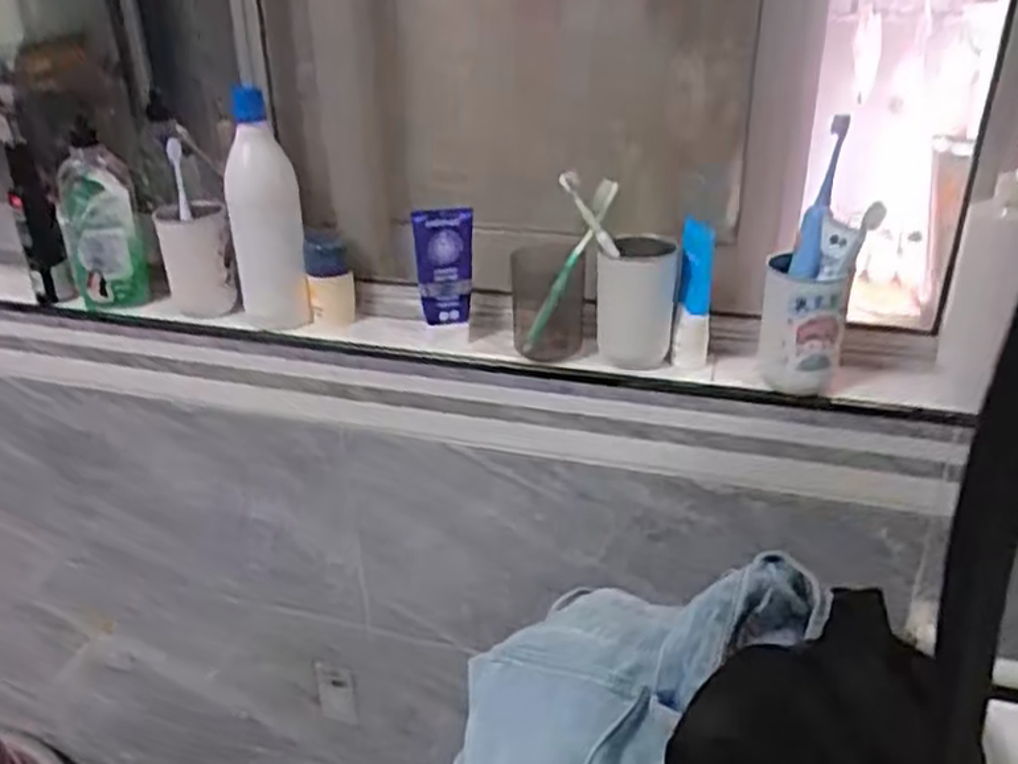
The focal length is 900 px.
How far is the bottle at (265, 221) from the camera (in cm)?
99.2
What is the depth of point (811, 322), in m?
0.81
